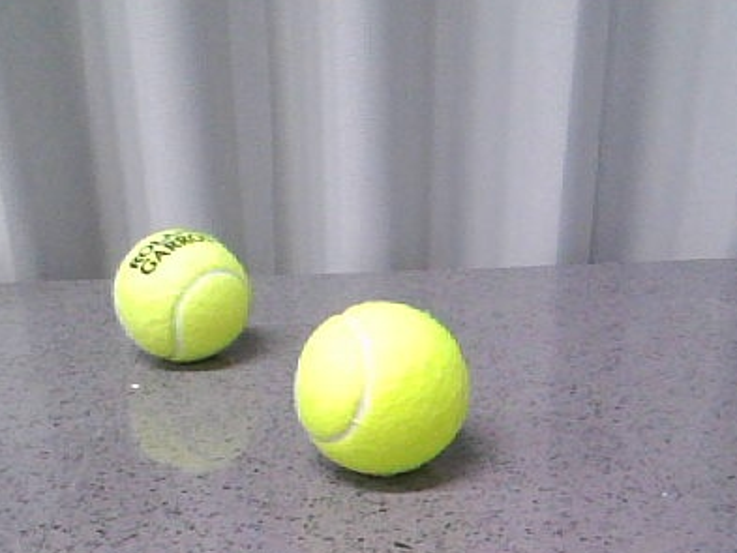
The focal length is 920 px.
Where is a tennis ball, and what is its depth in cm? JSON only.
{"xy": [180, 289], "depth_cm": 42.7}
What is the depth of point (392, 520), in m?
0.312
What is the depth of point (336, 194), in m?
0.618
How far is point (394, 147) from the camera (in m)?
0.607
